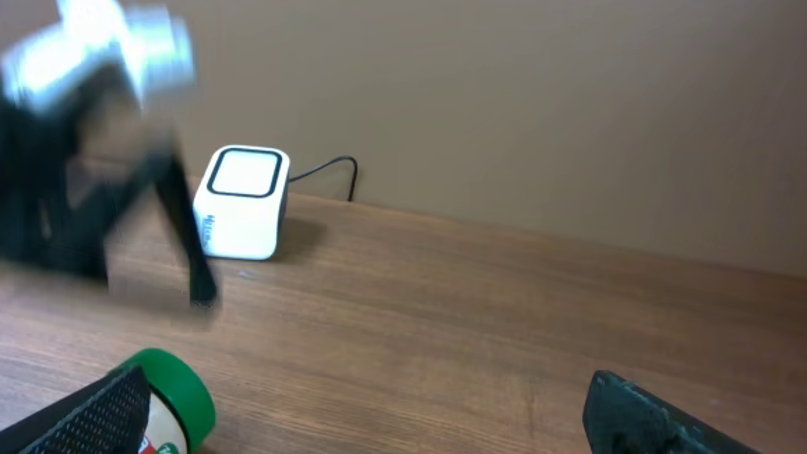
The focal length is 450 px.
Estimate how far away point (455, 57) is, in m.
0.538
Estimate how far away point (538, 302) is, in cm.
46.4
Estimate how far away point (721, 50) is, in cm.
48.4
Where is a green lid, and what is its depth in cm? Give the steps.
Position in the image: (173, 380)
Edges: (143, 350), (209, 433)
Apparent size = √((209 − 143)² + (433 − 350)²) = 106 px
Actual size ≈ 6.1 cm
Distance = focal length × actual size ÷ apparent size = 450 × 6.1 ÷ 106 = 25.9 cm
